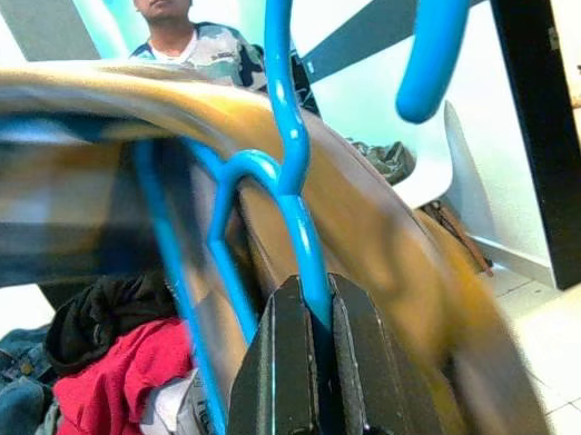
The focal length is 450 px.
Question: Please identify which of pixel (308, 335) and pixel (237, 258) is nearest the camera.
Answer: Pixel (308, 335).

Question: Report the point-to-point distance between pixel (237, 258) and the hook seen at (305, 268). In inches, please. A rough figure will do.
Answer: 2 in.

Question: Give the 3D distance separating pixel (308, 335) and pixel (416, 415). In inches, please. A rough figure will do.
Answer: 1 in.

